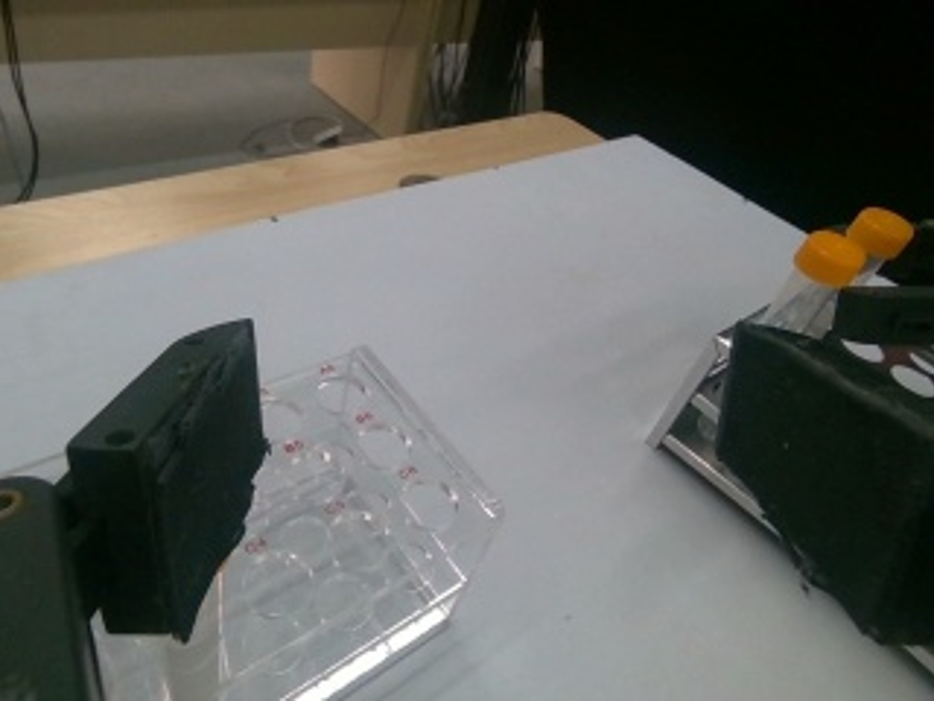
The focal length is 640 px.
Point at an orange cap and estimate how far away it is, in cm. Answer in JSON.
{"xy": [827, 255], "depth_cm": 22.7}
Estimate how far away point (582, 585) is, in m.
0.255
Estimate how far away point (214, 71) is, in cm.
222.6
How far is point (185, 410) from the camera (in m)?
0.072
